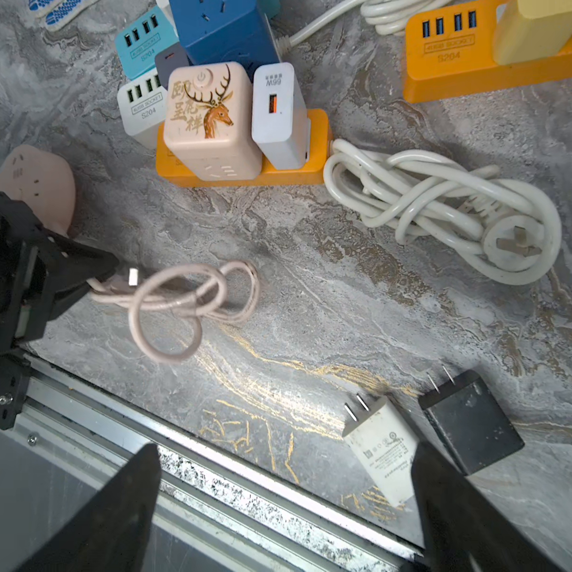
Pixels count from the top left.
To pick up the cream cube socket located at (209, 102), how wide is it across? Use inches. About 2.4 inches, judging by the image.
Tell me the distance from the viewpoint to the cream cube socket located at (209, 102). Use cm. 21.9 centimeters from the camera.
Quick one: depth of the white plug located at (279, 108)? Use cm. Roughly 21.7 centimeters from the viewpoint.
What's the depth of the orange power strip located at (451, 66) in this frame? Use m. 0.241 meters from the camera.
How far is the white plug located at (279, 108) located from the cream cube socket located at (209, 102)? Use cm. 4.8 centimeters
